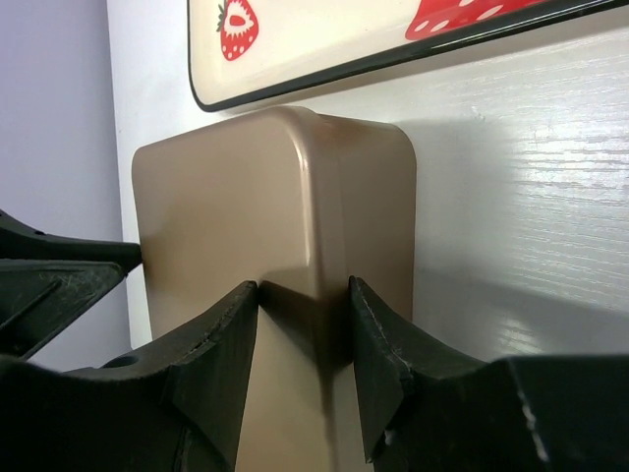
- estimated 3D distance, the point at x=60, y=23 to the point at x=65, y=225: 330mm.
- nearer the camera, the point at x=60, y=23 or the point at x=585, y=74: The point at x=585, y=74.
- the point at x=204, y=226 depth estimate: 178mm.
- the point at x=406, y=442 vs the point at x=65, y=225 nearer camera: The point at x=406, y=442.
